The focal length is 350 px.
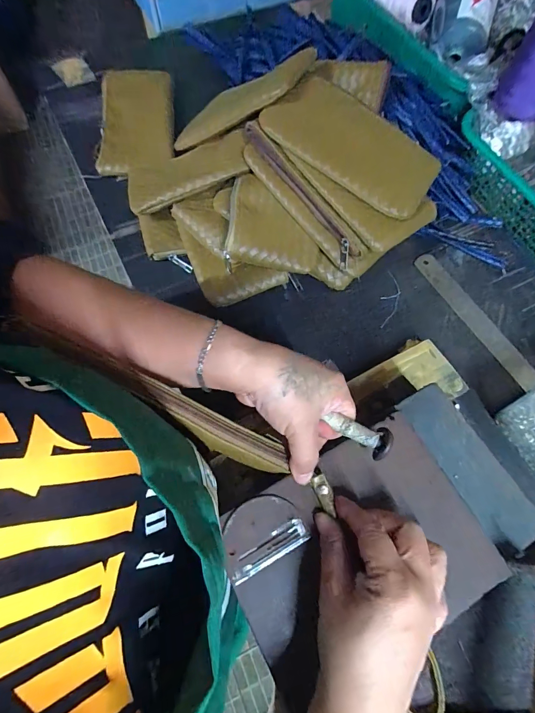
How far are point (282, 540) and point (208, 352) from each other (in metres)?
0.15

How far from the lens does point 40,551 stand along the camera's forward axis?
5.28 inches

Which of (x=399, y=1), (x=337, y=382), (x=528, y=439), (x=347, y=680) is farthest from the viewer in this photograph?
(x=399, y=1)

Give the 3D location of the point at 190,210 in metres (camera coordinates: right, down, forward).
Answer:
(-0.096, -0.183, 0.446)

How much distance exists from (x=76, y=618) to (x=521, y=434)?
0.43m

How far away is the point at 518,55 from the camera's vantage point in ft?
1.49

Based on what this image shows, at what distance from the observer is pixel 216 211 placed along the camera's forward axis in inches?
18.02

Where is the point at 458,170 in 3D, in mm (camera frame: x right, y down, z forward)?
(278, -270, 514)

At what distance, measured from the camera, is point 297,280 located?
0.46 meters

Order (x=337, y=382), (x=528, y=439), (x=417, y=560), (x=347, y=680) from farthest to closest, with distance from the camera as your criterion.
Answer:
(x=528, y=439), (x=337, y=382), (x=417, y=560), (x=347, y=680)

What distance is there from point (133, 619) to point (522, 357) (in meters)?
0.48

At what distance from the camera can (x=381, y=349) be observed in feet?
1.44

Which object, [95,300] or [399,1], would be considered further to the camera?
[399,1]

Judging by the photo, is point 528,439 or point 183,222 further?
point 183,222

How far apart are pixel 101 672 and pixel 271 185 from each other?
0.45 m

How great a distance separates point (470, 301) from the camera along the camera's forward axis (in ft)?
1.53

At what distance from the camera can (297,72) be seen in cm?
42.1

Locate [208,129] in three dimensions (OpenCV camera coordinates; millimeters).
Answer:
(-81, -309, 485)

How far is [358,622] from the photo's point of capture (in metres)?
0.19

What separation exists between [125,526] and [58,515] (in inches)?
1.39

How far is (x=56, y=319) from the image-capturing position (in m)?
0.21

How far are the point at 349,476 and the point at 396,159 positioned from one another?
0.37 m

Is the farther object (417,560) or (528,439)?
(528,439)
